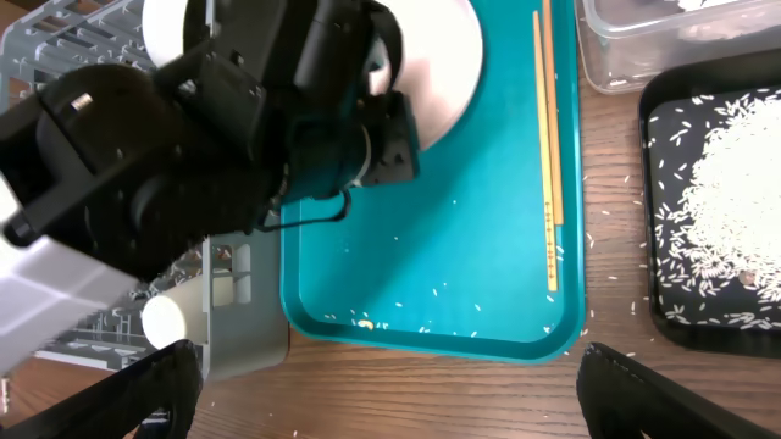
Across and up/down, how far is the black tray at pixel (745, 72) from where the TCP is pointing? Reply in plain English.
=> 9.4 inches right and 2.0 inches up should do it.
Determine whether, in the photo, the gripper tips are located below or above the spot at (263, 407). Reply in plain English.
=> In the photo, the gripper tips are above the spot at (263, 407).
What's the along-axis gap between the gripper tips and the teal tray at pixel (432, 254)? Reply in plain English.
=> Close to 10.0 inches.
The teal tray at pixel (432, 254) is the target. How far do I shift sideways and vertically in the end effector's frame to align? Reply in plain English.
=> To center the teal tray at pixel (432, 254) on the tool axis, the gripper moves 1.6 inches right and 4.5 inches down.
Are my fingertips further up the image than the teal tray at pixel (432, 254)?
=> No.
